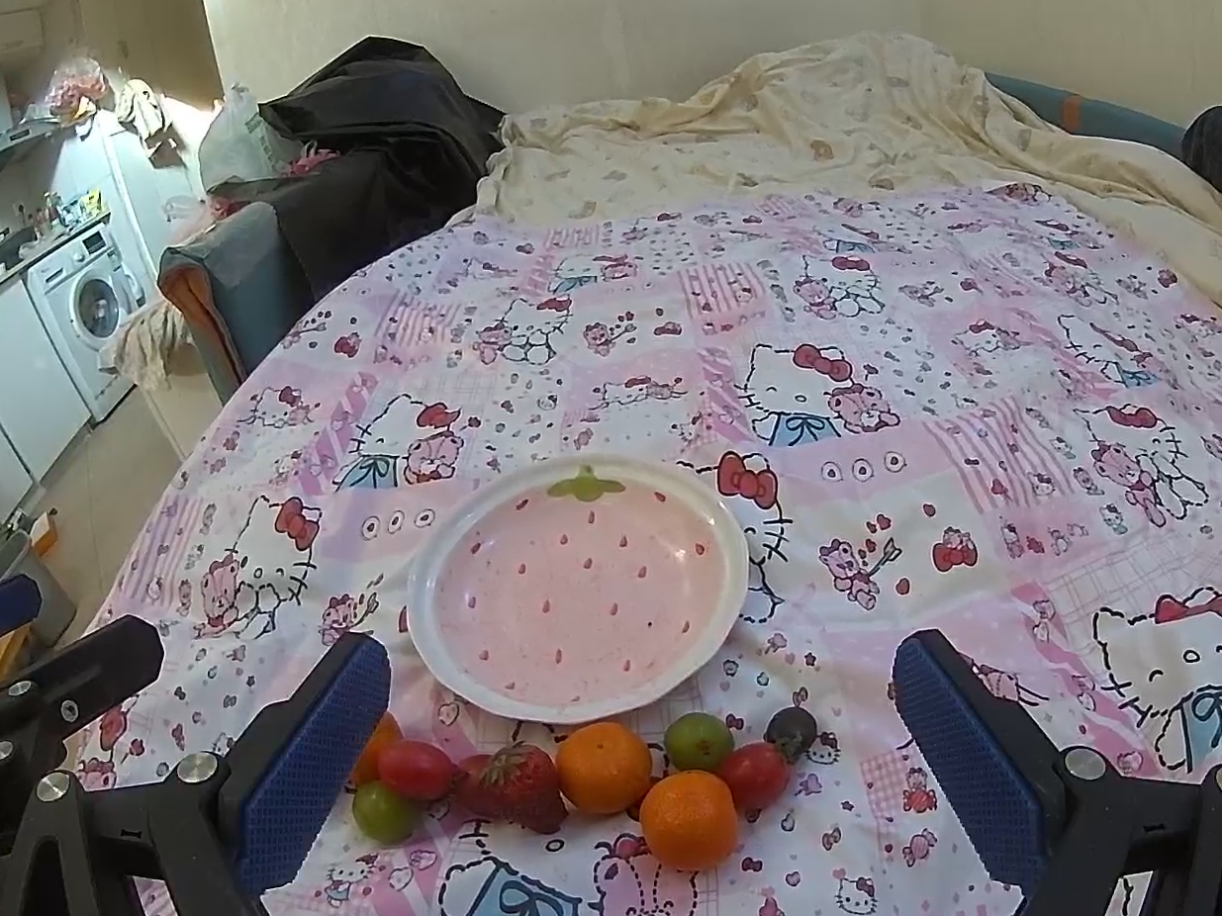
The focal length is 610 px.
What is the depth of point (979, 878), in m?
0.176
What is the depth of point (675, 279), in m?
0.643
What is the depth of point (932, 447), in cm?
37.8
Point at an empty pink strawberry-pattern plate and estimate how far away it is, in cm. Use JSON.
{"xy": [579, 596], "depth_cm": 35.7}
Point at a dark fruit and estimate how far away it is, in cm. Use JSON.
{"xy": [792, 730], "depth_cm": 25.6}
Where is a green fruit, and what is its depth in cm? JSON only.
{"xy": [699, 740], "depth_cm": 25.2}
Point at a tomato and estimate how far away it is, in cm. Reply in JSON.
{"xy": [754, 775], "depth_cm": 23.1}
